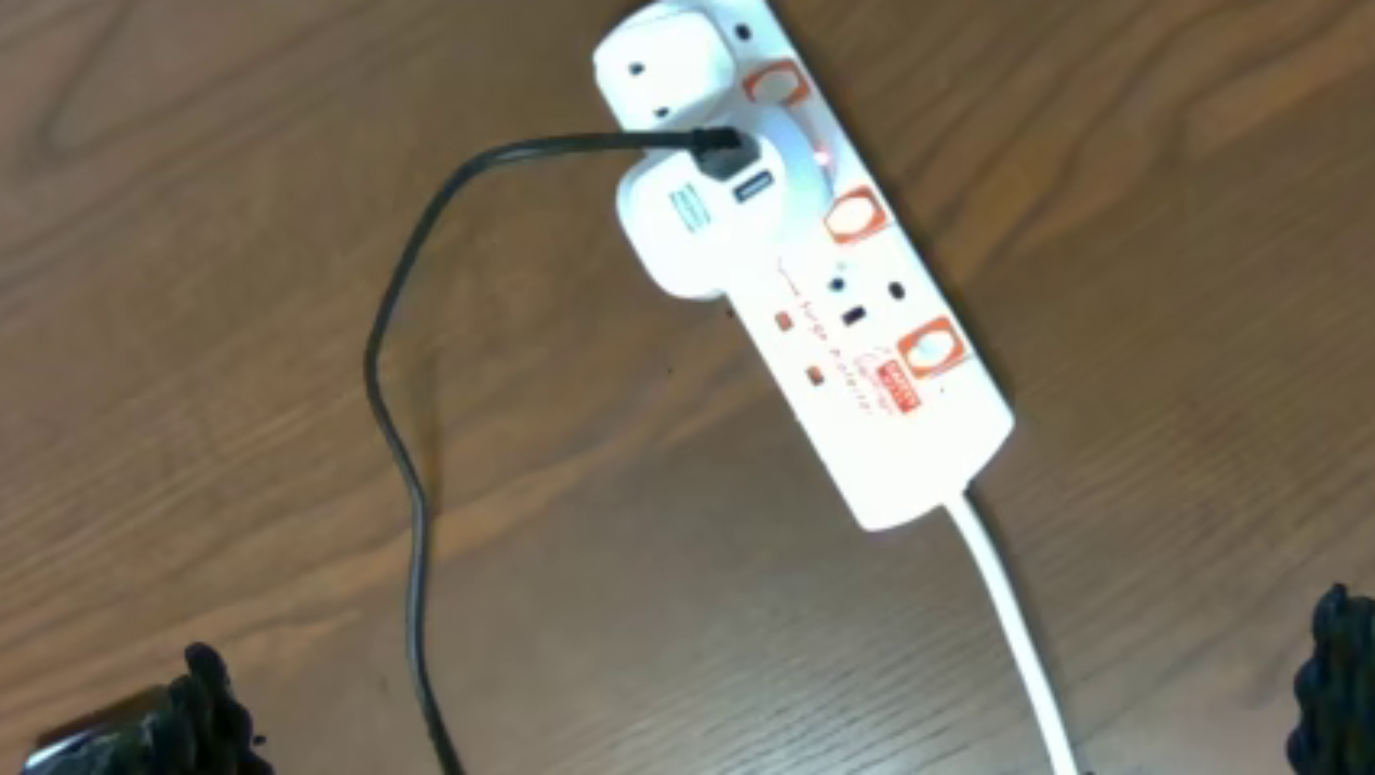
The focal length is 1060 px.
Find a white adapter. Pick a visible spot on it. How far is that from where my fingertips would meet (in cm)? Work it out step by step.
Where the fingertips would meet: at (744, 742), depth ~ 9.5 cm
White adapter: at (766, 231), depth ~ 34.3 cm
Ahead = object depth - fingertip depth = 34.3 - 9.5 = 24.8 cm
Right of the fingertips ~ 0.7 cm
Down from the fingertips ~ -7.5 cm
Total distance = sqrt(ahead**2 + right**2 + down**2) = sqrt(24.8**2 + 0.7**2 + (-7.5)**2) = 25.9 cm
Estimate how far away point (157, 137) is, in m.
0.449
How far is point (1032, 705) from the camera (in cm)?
38.0
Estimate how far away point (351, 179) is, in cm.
43.3
